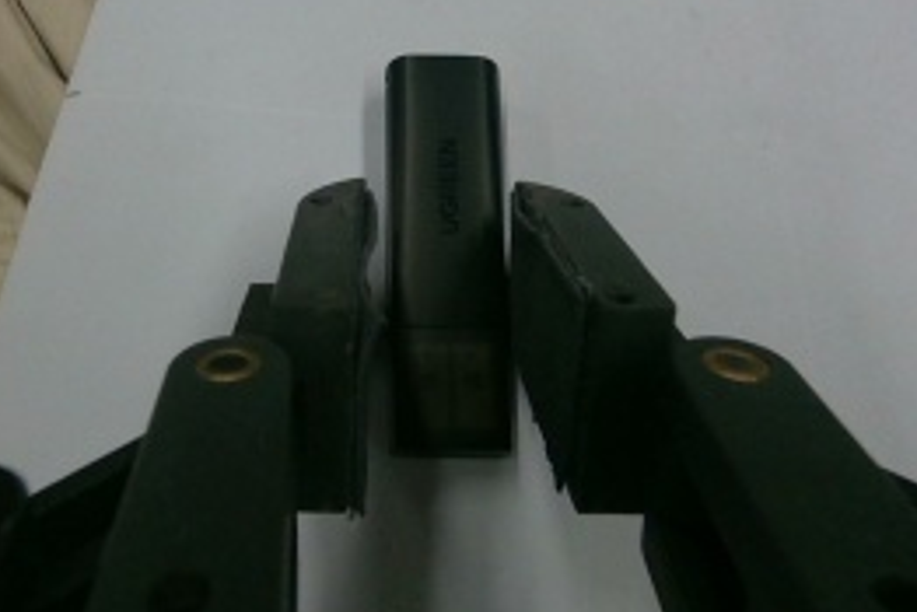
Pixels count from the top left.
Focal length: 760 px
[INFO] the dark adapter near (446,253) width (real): 1.4 cm
